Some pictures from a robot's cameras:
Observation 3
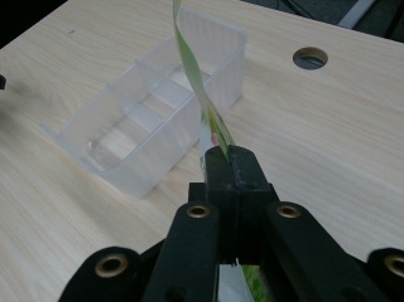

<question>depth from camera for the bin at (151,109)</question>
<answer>400 mm</answer>
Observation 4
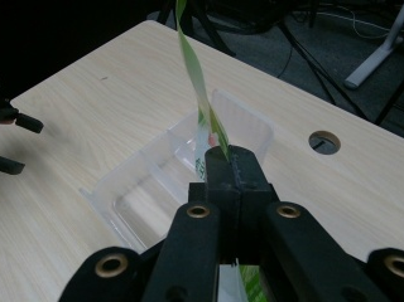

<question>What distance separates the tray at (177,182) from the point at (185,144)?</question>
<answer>66 mm</answer>
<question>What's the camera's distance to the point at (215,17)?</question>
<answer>1722 mm</answer>
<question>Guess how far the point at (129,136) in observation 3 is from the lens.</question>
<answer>383 mm</answer>
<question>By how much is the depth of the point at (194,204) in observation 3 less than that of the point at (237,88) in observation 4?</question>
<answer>451 mm</answer>
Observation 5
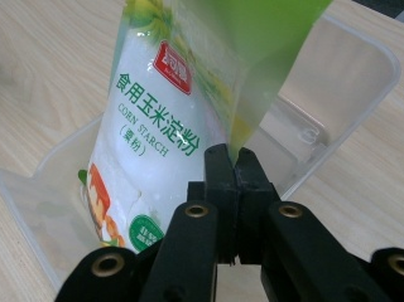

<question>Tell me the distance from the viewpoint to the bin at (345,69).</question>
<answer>206 mm</answer>
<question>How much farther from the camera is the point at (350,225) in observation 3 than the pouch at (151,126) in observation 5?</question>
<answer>137 mm</answer>
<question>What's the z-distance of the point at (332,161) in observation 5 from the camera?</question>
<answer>240 mm</answer>
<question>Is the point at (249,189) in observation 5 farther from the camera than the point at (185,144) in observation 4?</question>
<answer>No</answer>
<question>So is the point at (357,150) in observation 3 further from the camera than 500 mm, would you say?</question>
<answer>No</answer>
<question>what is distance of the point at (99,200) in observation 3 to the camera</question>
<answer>340 mm</answer>
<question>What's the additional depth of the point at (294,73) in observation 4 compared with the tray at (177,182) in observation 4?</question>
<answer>975 mm</answer>
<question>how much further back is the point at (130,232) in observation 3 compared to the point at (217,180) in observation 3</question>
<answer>226 mm</answer>
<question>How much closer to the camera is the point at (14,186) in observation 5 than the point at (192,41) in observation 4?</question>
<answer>471 mm</answer>
